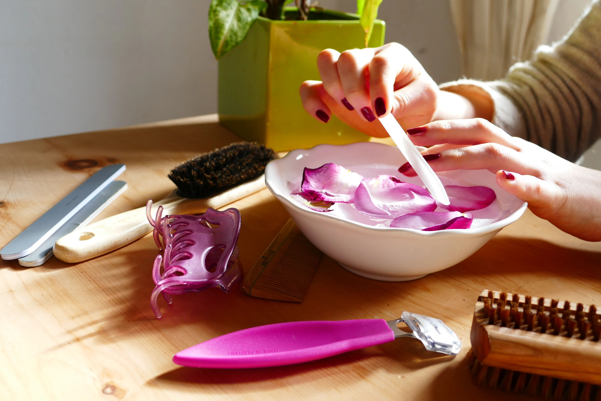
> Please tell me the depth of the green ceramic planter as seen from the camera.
0.562 m
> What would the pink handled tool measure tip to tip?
0.143 m
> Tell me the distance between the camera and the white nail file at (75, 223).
0.422 m
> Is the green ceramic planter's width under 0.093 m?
No
